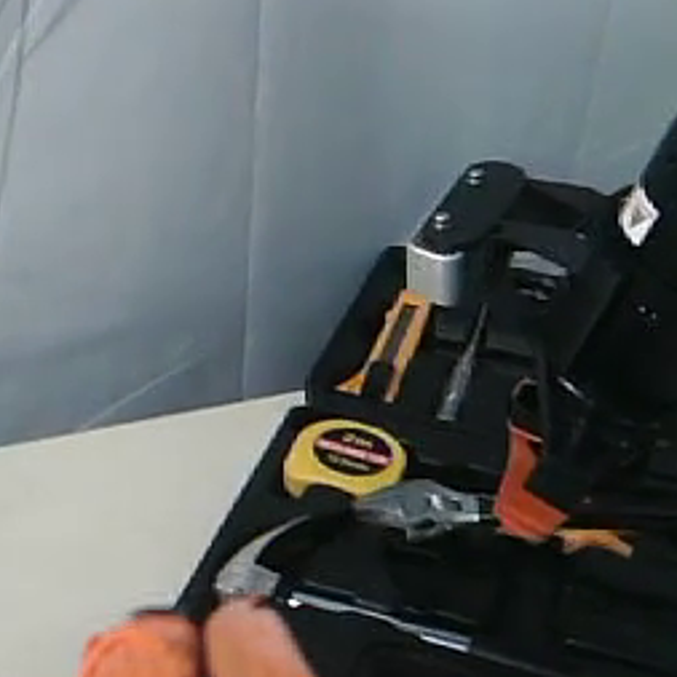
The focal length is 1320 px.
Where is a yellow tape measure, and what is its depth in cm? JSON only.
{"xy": [341, 456], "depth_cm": 68.6}
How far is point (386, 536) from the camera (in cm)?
63.6
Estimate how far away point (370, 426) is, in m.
0.711
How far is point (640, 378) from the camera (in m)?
0.554
